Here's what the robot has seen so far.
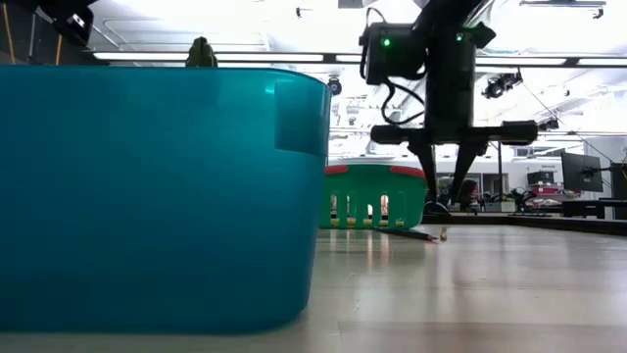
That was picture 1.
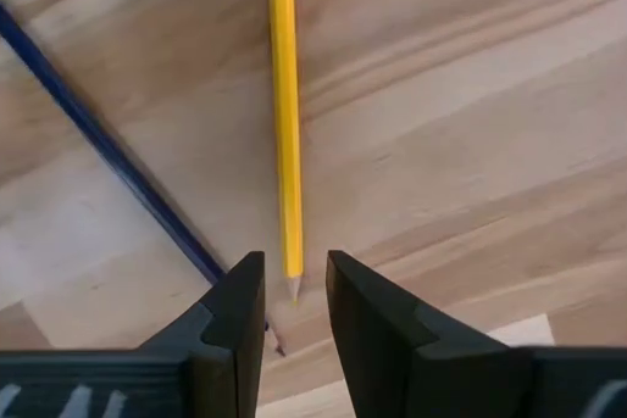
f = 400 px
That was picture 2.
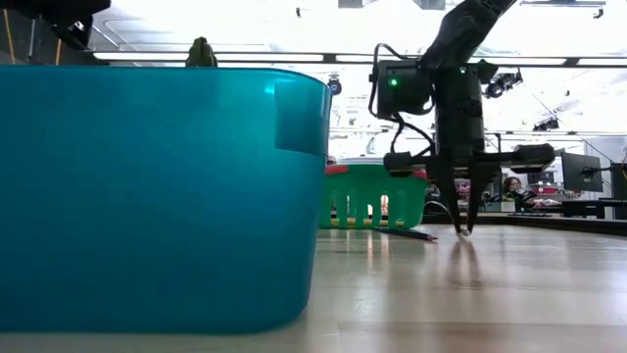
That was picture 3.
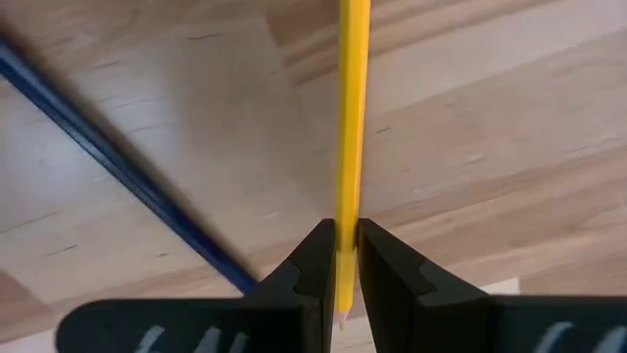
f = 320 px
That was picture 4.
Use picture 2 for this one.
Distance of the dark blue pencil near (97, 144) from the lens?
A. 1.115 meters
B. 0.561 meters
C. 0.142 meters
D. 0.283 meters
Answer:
C
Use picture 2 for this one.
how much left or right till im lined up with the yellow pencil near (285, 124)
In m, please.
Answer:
Left 0.003 meters.
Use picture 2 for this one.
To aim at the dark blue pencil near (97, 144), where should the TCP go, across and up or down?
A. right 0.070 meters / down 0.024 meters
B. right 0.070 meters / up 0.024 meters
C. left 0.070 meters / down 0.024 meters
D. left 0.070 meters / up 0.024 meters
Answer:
D
